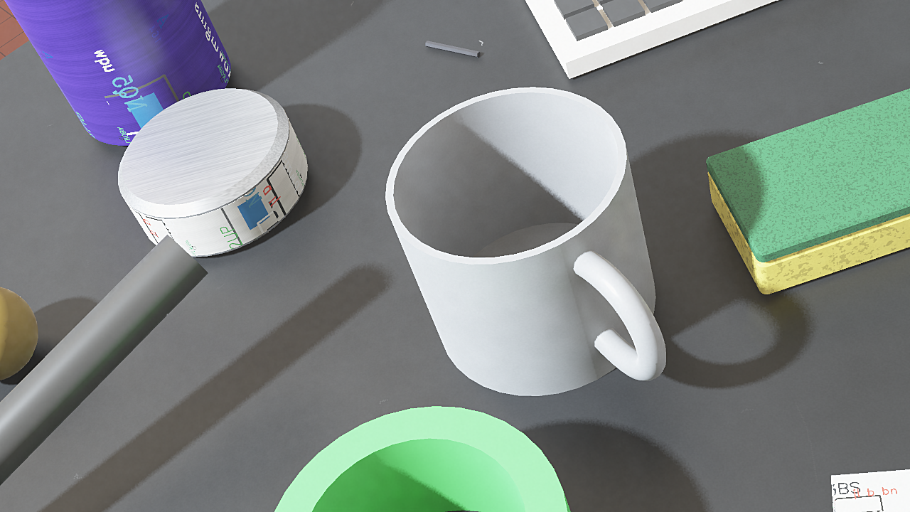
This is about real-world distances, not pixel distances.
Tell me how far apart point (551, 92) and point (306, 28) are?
24.5 cm

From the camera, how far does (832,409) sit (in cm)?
45.3

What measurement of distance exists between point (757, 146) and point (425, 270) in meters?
0.15

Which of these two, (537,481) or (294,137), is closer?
(537,481)

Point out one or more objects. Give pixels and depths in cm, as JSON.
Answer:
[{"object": "mug", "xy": [515, 203], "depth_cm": 53.3}]

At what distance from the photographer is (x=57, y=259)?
2.013ft

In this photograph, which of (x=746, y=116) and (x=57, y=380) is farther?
(x=746, y=116)

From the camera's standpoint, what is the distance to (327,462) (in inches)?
17.04

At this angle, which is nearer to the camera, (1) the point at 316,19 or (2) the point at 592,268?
(2) the point at 592,268

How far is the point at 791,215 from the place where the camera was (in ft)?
1.58

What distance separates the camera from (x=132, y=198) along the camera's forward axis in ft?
1.89

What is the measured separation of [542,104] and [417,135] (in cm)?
5.0

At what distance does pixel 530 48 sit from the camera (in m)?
0.63

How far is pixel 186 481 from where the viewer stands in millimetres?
504

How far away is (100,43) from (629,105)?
252 millimetres

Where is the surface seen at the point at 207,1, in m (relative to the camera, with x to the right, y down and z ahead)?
(-0.144, -0.147, 0.732)

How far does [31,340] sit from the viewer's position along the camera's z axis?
555mm

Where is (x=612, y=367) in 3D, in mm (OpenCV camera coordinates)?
(61, 43, 487)
